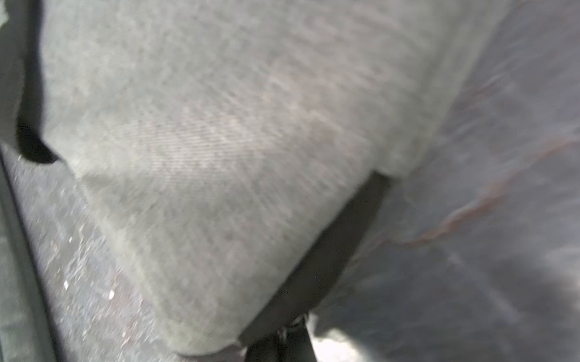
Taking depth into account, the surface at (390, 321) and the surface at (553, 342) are 3.7 cm apart.
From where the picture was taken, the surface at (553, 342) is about 7.4 cm away.
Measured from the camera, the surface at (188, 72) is 7.3 cm away.
